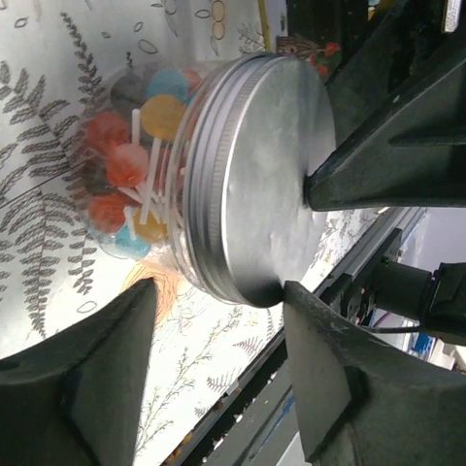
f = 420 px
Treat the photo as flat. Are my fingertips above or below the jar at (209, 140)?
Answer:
below
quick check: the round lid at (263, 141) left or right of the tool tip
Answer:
right
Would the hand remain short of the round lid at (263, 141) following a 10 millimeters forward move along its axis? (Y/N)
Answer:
Y
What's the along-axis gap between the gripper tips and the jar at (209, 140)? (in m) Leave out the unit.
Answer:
0.014
